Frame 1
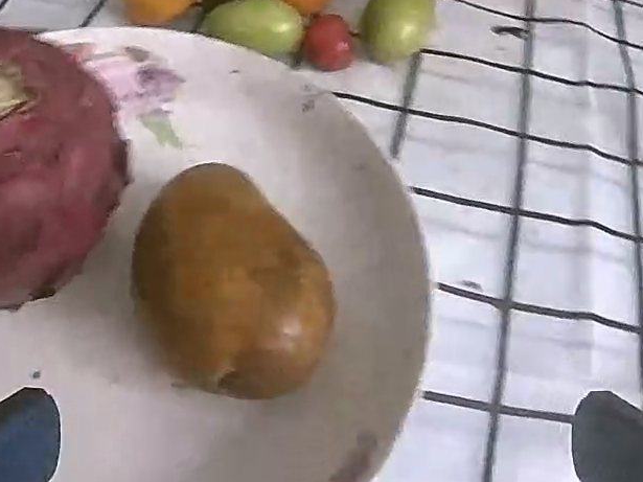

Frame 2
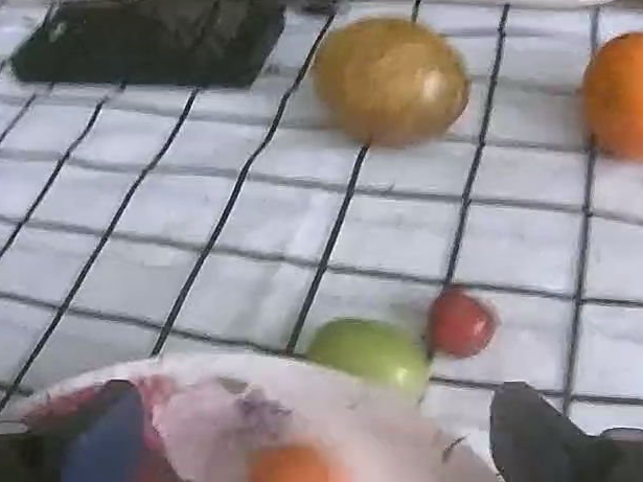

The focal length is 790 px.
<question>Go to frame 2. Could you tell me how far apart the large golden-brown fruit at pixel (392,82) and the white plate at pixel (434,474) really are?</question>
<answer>15.7 centimeters</answer>
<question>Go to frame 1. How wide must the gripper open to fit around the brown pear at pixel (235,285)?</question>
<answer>6.4 centimeters</answer>
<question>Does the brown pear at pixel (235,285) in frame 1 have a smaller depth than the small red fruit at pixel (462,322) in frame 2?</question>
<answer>yes</answer>
